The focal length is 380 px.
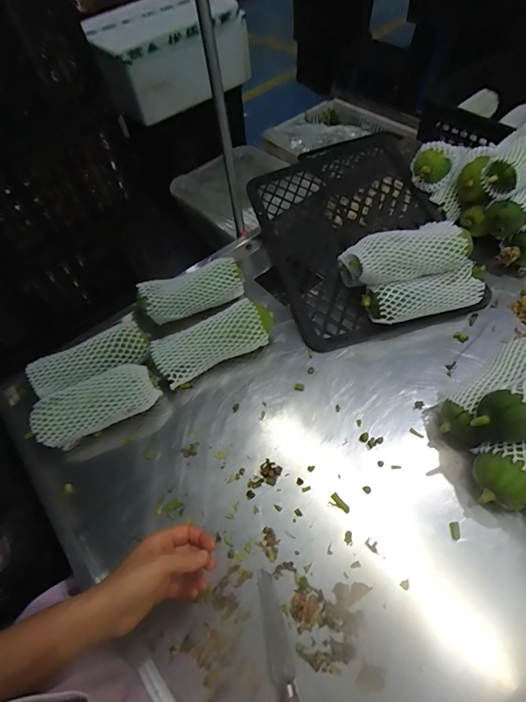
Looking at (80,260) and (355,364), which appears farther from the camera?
(80,260)

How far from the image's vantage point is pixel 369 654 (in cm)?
42.9

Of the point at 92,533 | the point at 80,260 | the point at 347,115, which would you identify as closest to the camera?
the point at 92,533

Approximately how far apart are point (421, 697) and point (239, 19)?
75.34 inches

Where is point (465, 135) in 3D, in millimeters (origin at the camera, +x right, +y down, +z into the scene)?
(492, -523, 923)

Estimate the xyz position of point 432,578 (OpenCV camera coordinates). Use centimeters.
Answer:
(20.9, 27.9, 46.6)

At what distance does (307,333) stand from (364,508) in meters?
0.300

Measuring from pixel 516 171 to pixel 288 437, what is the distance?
57.0 centimetres

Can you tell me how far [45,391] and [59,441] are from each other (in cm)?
7.8

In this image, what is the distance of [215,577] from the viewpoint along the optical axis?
0.479 m

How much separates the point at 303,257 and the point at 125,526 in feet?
1.871

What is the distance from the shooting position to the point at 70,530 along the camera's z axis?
1.681 ft

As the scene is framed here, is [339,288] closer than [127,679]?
No

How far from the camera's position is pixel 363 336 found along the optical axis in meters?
0.662

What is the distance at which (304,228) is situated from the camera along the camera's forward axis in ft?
2.660

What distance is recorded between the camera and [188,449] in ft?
1.881

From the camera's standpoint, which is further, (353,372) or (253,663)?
(353,372)

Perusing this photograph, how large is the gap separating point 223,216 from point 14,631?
132.8 centimetres

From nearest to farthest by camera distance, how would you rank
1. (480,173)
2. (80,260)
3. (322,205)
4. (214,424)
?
1. (214,424)
2. (480,173)
3. (322,205)
4. (80,260)

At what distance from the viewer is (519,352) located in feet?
1.814

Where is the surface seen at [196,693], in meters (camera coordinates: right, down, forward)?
(-0.074, 0.377, 0.419)

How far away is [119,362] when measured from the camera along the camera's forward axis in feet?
1.994

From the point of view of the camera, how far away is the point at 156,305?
0.639m
